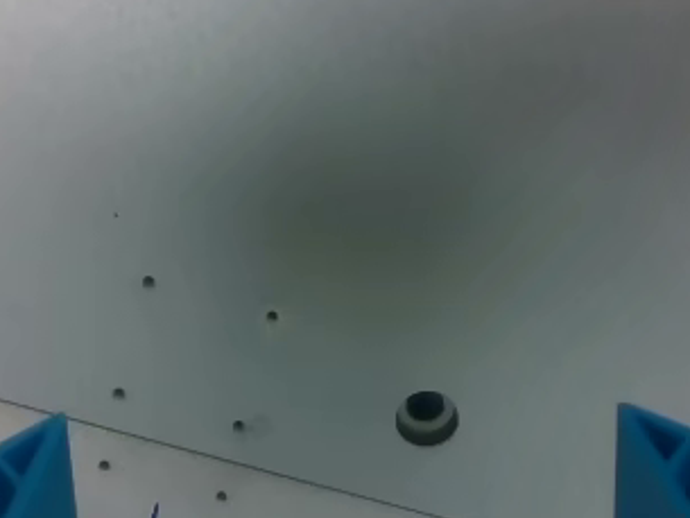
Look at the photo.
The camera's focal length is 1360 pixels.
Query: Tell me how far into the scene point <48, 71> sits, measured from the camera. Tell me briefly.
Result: Measured from the camera, point <48, 71> is 36.3 cm away.
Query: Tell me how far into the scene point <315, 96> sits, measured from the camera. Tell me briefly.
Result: Measured from the camera, point <315, 96> is 36.6 cm away.
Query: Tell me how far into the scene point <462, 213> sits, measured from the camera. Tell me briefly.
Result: Measured from the camera, point <462, 213> is 37.8 cm away.
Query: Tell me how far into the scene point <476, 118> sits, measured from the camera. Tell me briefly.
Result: Measured from the camera, point <476, 118> is 36.8 cm away.
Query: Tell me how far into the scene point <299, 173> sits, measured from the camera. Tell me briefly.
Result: Measured from the camera, point <299, 173> is 37.4 cm away.
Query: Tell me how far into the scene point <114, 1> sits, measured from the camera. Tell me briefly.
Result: Measured from the camera, point <114, 1> is 35.7 cm away.
